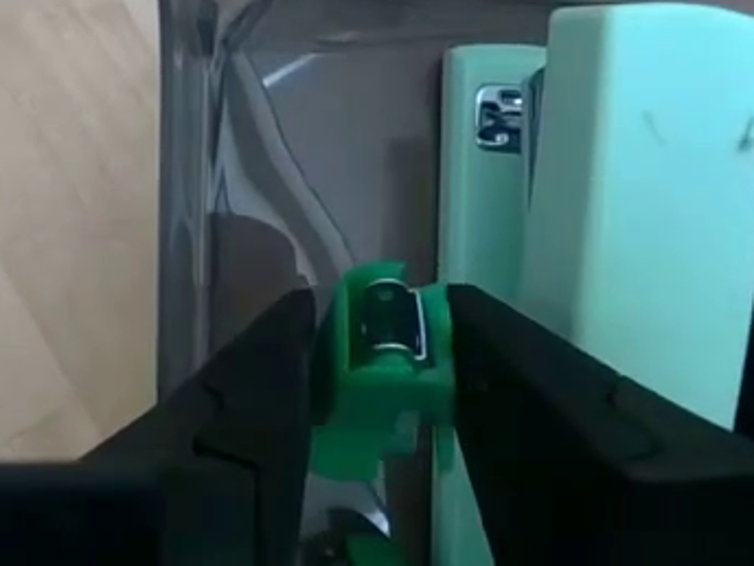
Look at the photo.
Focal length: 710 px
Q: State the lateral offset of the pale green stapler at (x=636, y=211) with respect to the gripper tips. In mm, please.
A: 34 millimetres to the right
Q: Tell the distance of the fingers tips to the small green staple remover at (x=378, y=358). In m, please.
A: 0.020 metres
